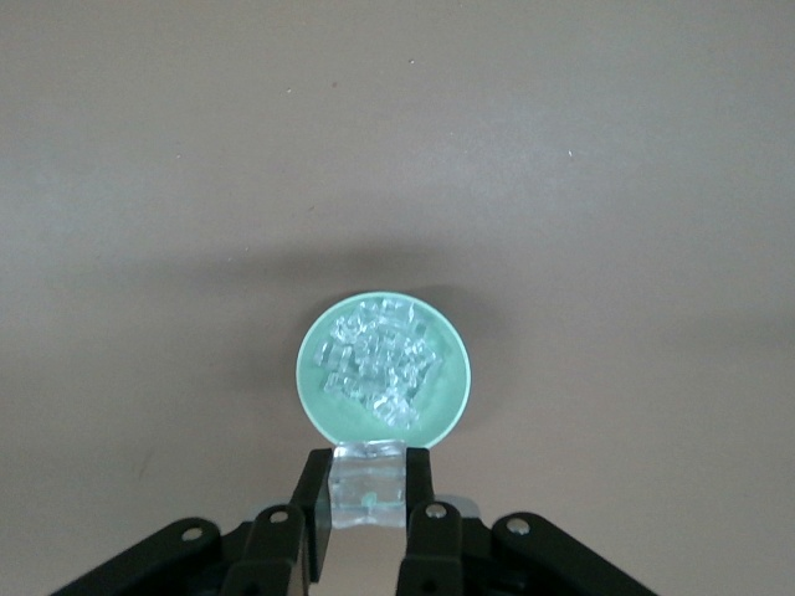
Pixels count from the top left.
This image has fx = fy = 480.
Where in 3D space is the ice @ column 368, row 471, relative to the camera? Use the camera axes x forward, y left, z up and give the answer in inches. (5.6, 0.4, -2.0)
